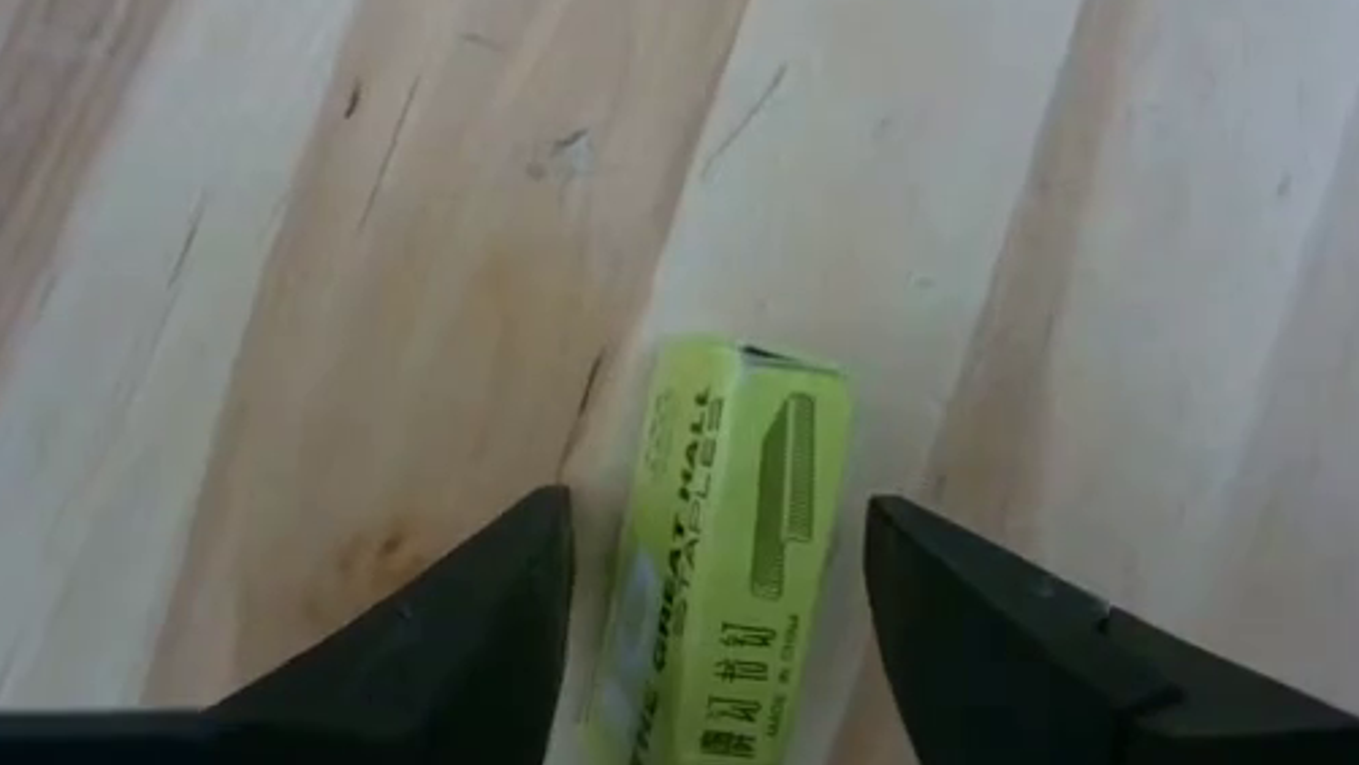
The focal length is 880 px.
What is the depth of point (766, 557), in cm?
8.5
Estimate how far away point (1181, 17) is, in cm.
10.4
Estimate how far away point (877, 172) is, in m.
0.100
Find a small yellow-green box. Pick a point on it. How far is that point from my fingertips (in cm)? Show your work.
Where the fingertips would meet: pixel (721, 532), depth ≈ 11.0 cm
Small yellow-green box: pixel (731, 600), depth ≈ 8.5 cm
Ahead = object depth - fingertip depth = 8.5 - 11.0 = -2.5 cm
Right of the fingertips ≈ -0.1 cm
Down from the fingertips ≈ 0.2 cm
Total distance = √(ahead² + right² + down²) = √((-2.5)² + (-0.1)² + 0.2²) = 2.5 cm
